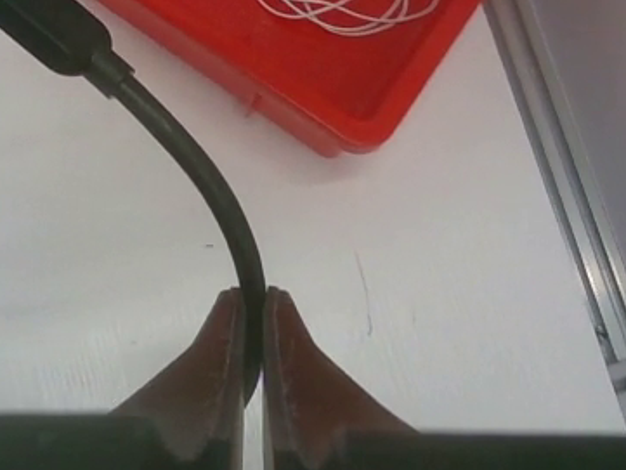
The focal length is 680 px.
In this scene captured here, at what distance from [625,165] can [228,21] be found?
28.5 cm

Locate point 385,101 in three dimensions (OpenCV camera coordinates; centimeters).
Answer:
(3.7, -7.0, 35.7)

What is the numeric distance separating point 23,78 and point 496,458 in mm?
422

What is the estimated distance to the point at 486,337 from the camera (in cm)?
42.1

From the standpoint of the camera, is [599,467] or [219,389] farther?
[219,389]

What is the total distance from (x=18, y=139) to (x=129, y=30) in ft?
0.322

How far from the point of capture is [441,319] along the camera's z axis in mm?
417

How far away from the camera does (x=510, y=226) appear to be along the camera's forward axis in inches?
17.34

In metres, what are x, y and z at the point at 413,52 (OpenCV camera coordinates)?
(0.054, -0.099, 0.374)

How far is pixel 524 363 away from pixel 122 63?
14.16 inches

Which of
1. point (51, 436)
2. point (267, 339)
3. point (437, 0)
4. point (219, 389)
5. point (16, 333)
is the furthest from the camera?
point (437, 0)

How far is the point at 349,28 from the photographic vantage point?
43.8 cm

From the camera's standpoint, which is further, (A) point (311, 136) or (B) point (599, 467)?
(A) point (311, 136)

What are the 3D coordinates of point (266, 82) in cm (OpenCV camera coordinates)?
(-2.4, -7.8, 34.5)

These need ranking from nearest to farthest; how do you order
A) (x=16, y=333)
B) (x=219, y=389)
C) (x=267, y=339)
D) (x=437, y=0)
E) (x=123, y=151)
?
(x=219, y=389) < (x=267, y=339) < (x=16, y=333) < (x=123, y=151) < (x=437, y=0)

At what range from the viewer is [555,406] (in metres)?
0.421

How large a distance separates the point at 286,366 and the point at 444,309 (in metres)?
0.333

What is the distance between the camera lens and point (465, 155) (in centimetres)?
44.5

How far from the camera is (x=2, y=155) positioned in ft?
1.263

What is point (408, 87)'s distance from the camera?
36.2 centimetres

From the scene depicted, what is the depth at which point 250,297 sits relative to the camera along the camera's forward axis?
13.7cm

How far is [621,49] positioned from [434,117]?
13.4cm
